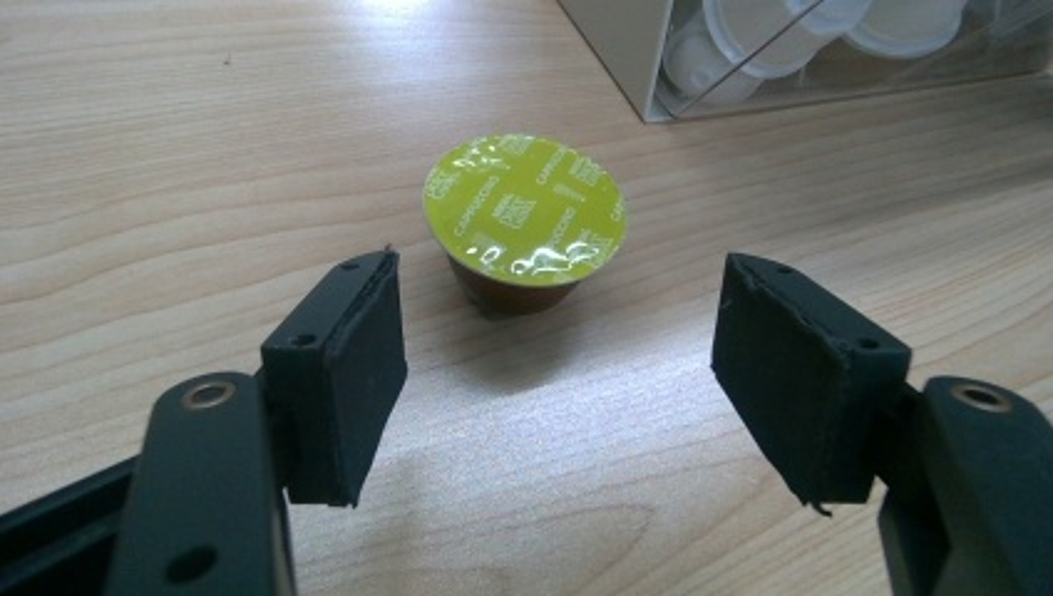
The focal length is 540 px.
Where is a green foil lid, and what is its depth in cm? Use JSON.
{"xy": [525, 209], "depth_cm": 13.7}
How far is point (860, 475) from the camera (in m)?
0.08
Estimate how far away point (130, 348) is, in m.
0.14
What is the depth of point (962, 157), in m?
0.24
